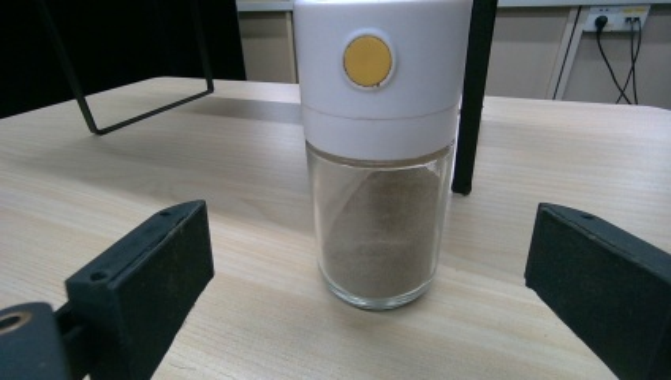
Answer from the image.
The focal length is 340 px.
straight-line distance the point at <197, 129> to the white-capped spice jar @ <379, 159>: 0.344 m
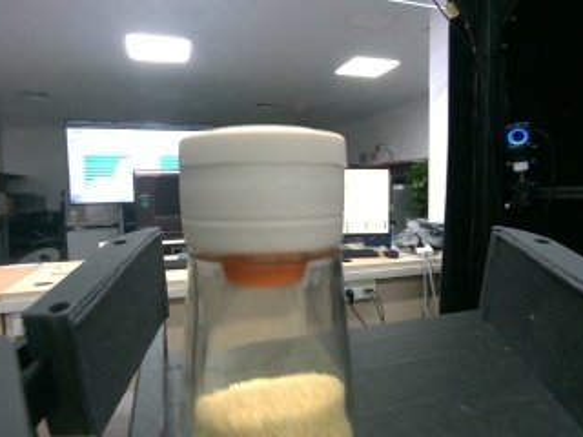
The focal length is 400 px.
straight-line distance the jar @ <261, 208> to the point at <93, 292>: 0.046 m
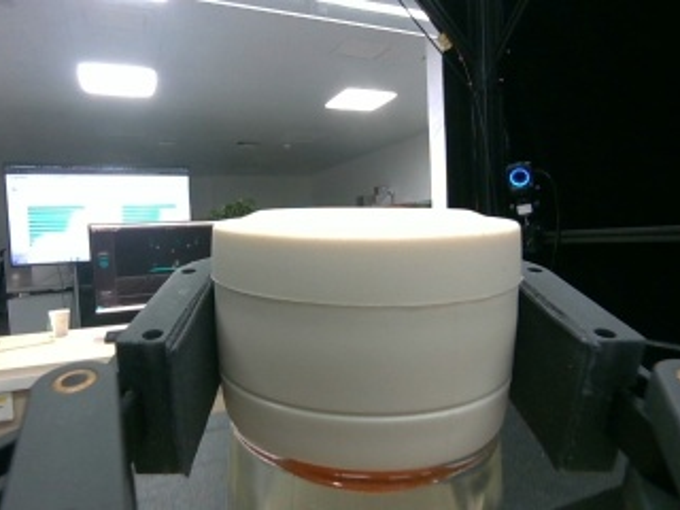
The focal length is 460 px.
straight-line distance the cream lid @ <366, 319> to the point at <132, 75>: 4.061 m
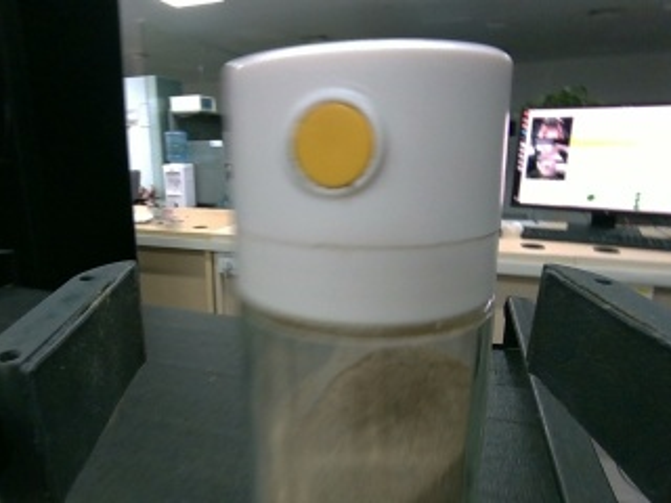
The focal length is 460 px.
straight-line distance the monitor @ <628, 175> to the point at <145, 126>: 4.389 m
